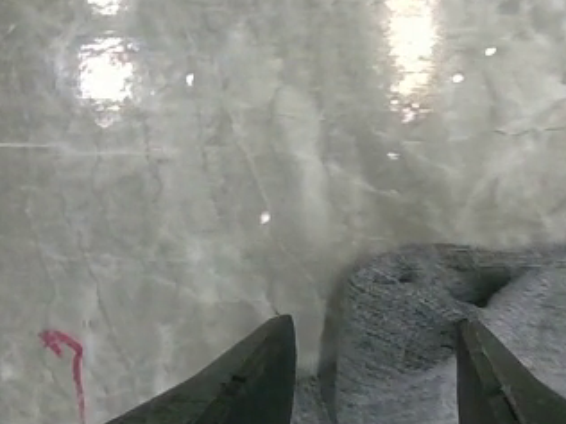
From the lens, the surface at (368, 278) is about 7.0 in away.
From where the picture was taken, the surface at (454, 126) is about 7.0 in away.
Seen from the camera, the surface at (391, 158) lies at a depth of 7.0 in.
The distance from the camera to the surface at (86, 296) is 7.2 in.
The range from the camera to the surface at (262, 2) is 6.8 in.
The surface at (85, 160) is at a depth of 7.0 in.
Along the camera's viewing axis, the surface at (60, 317) is 7.2 in out.
